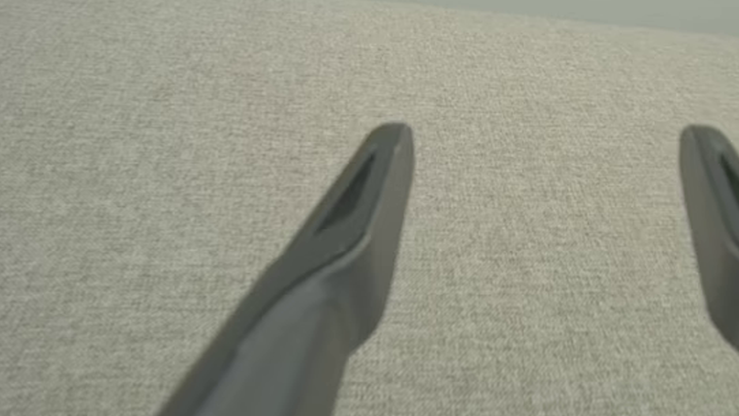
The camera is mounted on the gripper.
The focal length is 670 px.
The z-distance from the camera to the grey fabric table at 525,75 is 10.9 in.
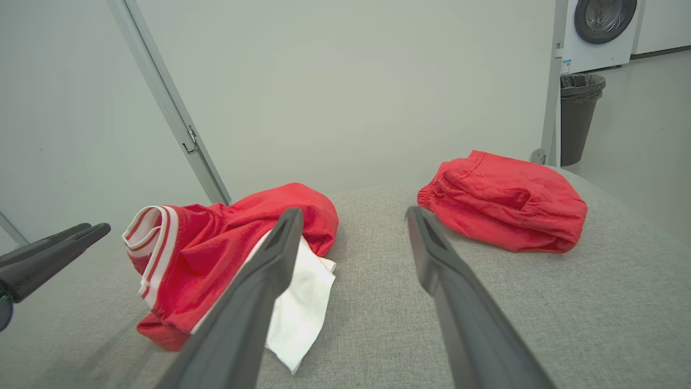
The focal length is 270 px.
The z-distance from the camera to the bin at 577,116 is 36.0 in.
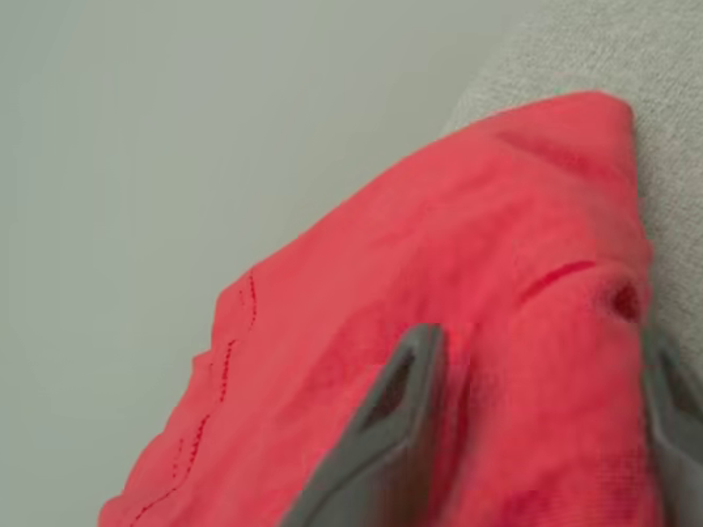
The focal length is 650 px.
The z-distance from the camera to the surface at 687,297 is 4.5 in.
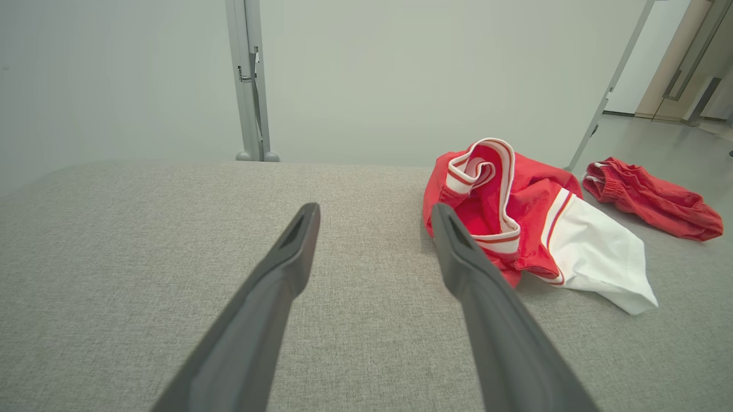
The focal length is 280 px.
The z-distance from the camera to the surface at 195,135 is 26.4 in.
